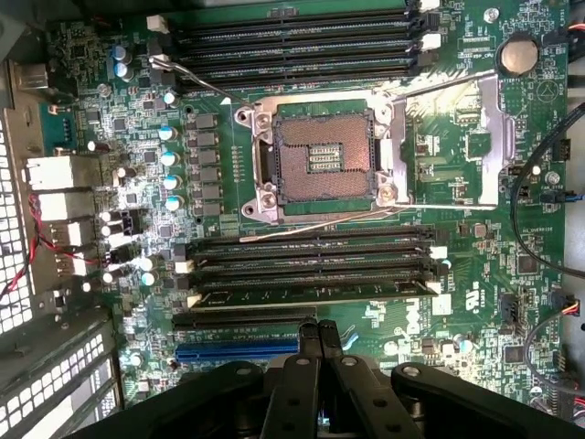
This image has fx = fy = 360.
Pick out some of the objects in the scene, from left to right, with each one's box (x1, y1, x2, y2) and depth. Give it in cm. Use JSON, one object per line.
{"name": "red and black wire", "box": [0, 194, 100, 299], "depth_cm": 19.7}
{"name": "green computer motherboard", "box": [41, 0, 569, 406], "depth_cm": 21.6}

